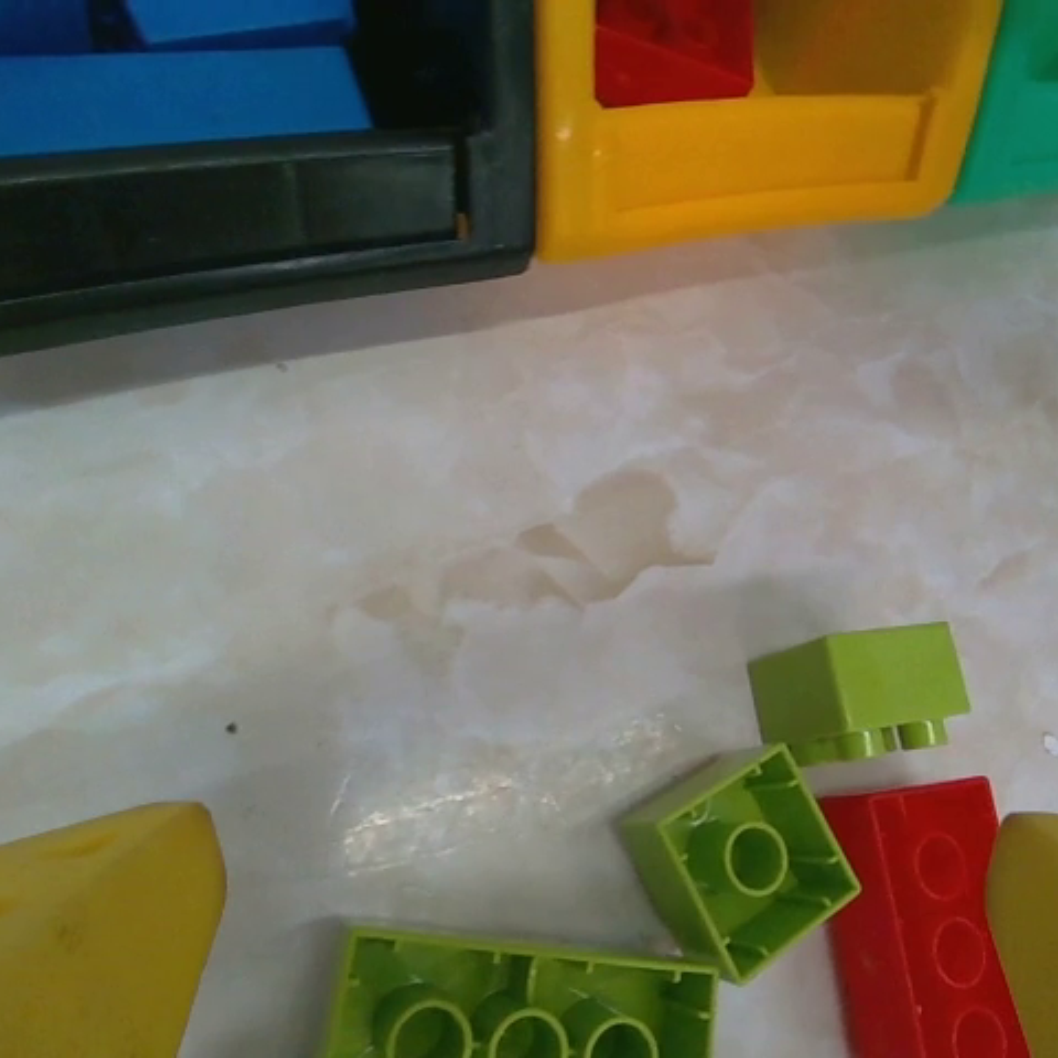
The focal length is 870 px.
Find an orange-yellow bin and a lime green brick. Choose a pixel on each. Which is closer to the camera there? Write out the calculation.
Orange-yellow bin: pixel (856, 122), depth ≈ 20.2 cm
Lime green brick: pixel (419, 992), depth ≈ 13.7 cm
Comparison: 13.7 < 20.2
Closer: lime green brick
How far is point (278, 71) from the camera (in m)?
0.161
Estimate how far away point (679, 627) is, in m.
0.195
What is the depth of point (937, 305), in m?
0.258
